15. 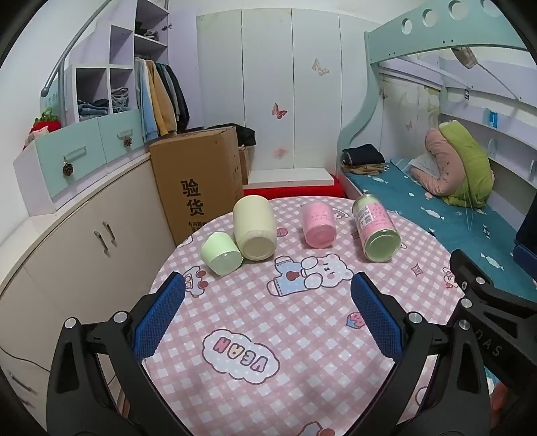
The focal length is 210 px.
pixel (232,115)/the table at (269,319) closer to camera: The table at (269,319)
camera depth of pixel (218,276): 32.1 centimeters
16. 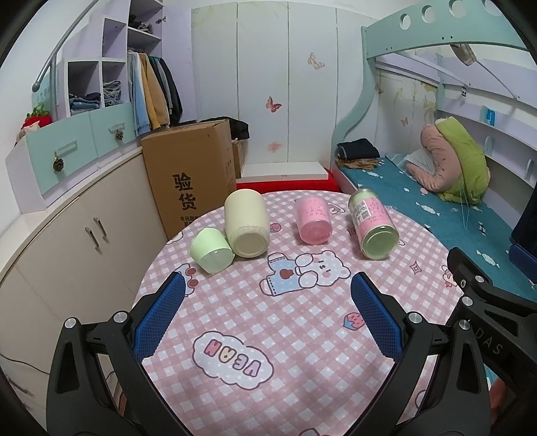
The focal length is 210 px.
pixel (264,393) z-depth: 15.4 centimeters
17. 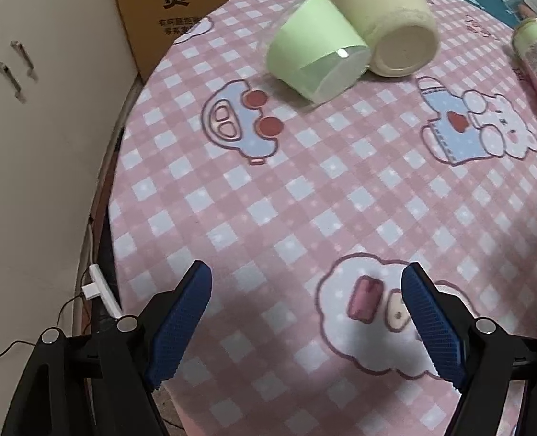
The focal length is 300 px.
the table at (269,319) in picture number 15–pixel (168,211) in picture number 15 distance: 110.3 centimeters
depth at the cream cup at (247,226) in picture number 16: 29.9 centimeters
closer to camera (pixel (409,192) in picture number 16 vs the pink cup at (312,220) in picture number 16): The pink cup at (312,220) in picture number 16
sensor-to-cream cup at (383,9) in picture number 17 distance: 14.0 centimeters
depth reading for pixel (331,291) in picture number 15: 28.0 centimeters
